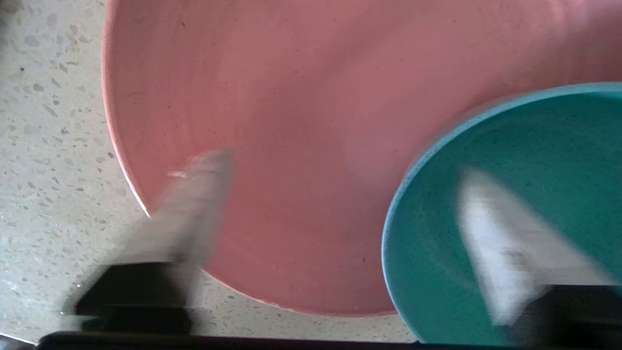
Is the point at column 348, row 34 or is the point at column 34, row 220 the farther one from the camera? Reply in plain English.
The point at column 34, row 220 is farther.
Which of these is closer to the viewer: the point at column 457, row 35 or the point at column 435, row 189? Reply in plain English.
the point at column 457, row 35
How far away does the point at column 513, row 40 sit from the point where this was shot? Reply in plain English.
The camera is 4.8 in from the point at column 513, row 40.
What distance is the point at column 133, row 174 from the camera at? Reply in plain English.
The camera is 4.6 in from the point at column 133, row 174.
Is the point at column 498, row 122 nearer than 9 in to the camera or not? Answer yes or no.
yes
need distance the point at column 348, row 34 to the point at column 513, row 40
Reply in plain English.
Estimated: 2.5 in.
